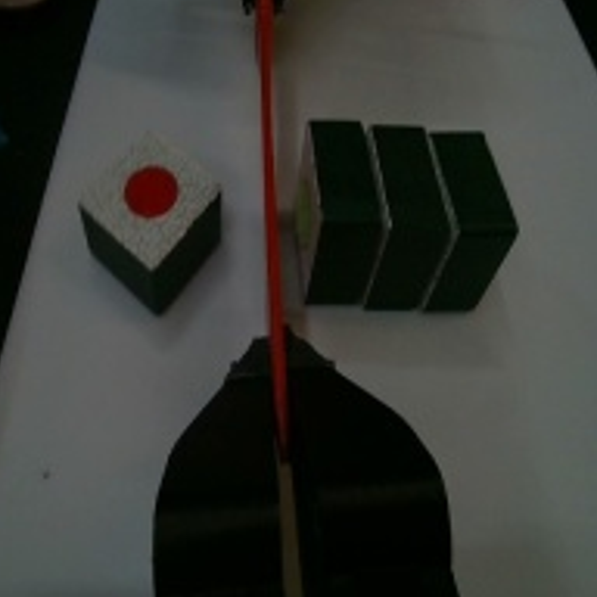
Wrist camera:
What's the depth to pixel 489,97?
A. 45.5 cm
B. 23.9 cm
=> B
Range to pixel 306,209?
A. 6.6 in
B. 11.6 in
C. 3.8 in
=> A
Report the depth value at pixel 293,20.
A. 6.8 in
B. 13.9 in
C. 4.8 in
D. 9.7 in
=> D
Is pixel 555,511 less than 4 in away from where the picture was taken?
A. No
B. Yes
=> A
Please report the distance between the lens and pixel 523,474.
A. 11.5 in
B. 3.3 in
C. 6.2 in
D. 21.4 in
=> C
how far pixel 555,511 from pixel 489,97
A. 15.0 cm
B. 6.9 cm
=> A
